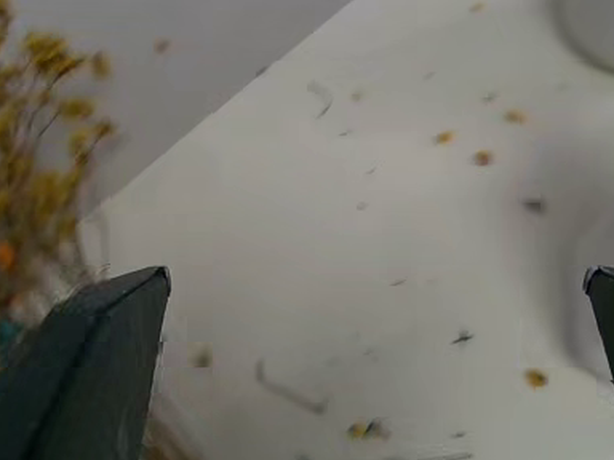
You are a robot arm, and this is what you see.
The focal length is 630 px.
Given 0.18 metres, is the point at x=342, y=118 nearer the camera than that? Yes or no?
no
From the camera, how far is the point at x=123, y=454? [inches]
about 3.2 inches
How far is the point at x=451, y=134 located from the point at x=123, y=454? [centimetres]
about 24.2 centimetres
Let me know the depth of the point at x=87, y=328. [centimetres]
about 7.4 centimetres
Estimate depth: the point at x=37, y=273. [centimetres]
about 26.1 centimetres
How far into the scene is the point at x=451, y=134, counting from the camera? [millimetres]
about 293 millimetres
